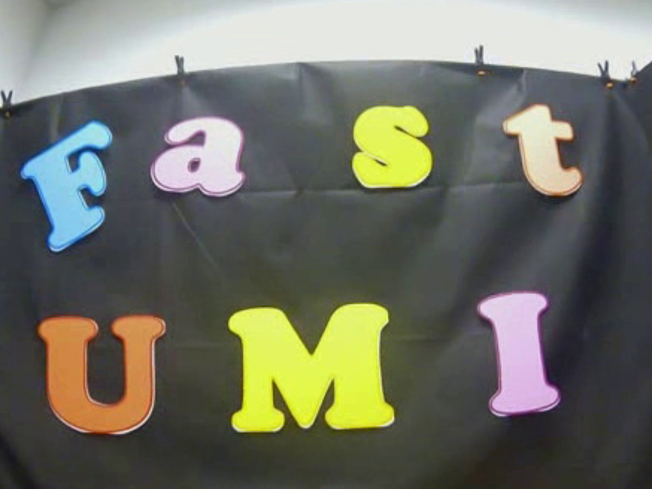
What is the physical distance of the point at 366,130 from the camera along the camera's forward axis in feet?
3.53

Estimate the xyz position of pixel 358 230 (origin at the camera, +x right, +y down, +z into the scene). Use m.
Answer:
(0.069, -0.035, 1.011)

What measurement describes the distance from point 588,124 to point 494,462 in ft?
3.14

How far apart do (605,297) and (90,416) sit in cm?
117.7

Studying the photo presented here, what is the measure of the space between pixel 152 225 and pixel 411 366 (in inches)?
25.89

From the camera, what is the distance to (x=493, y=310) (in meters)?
0.94

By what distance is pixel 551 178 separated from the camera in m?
1.02

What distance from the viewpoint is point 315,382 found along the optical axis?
91.7 cm

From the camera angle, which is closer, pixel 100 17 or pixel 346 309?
pixel 346 309

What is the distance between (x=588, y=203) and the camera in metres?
0.99

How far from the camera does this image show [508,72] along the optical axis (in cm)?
111.8

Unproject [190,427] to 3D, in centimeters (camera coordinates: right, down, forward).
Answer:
(-28.3, 41.6, 88.1)

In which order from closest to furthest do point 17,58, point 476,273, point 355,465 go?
point 355,465
point 476,273
point 17,58

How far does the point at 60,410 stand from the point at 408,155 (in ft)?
3.31

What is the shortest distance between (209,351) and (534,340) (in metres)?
0.68

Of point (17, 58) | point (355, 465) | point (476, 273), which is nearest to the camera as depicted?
point (355, 465)

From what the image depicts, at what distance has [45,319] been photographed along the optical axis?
941 mm

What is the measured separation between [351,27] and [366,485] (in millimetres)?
1558

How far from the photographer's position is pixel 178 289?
0.98 m

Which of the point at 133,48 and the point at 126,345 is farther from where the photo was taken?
the point at 133,48

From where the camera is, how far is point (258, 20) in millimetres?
1590

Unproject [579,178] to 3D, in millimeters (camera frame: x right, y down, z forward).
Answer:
(599, -200, 1022)
